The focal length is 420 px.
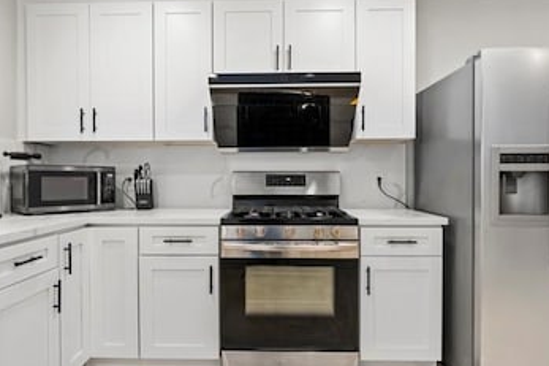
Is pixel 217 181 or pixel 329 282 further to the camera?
pixel 217 181

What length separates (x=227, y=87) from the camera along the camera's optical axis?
247cm

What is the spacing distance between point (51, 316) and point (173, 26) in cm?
185

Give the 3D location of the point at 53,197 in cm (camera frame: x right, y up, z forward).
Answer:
(-130, -8, 239)

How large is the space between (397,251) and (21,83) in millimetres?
2576

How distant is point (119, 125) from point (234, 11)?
3.44 feet

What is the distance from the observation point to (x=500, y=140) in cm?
208

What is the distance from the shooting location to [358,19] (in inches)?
105

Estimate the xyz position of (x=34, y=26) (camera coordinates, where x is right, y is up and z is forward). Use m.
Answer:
(-1.57, 1.02, 2.68)

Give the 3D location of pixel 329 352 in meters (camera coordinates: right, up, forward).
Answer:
(0.30, -0.94, 2.30)

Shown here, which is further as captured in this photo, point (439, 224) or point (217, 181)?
point (217, 181)

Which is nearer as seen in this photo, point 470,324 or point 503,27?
point 470,324

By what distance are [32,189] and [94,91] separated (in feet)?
2.53

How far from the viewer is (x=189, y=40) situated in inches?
106

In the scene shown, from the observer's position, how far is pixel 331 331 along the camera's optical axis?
2302 millimetres

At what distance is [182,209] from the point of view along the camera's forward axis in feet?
9.54

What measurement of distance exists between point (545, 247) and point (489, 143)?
1.92 ft

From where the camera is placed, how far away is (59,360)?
1.98 meters

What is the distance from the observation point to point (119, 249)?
2.33m

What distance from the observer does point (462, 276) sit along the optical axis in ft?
7.47

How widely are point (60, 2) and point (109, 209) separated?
4.54ft
